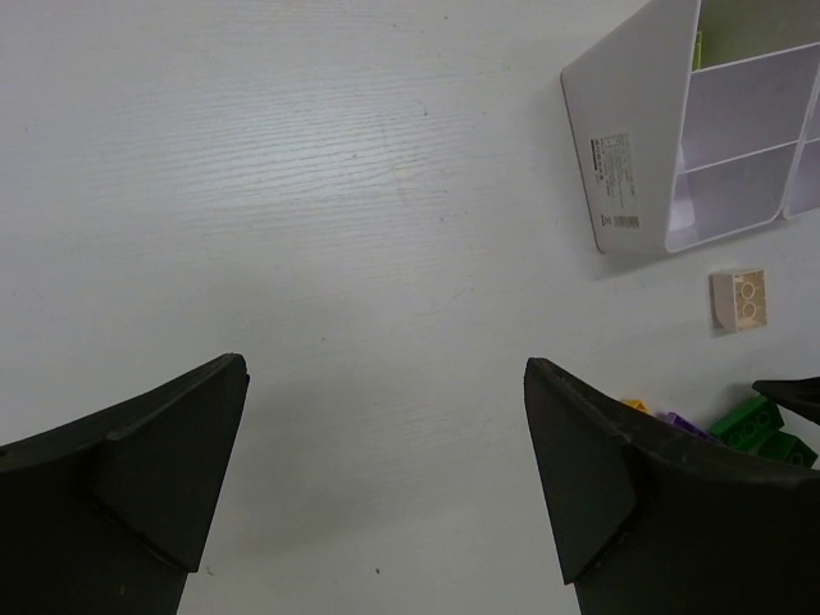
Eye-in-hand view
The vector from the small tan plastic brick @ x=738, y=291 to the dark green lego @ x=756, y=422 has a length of five inches.
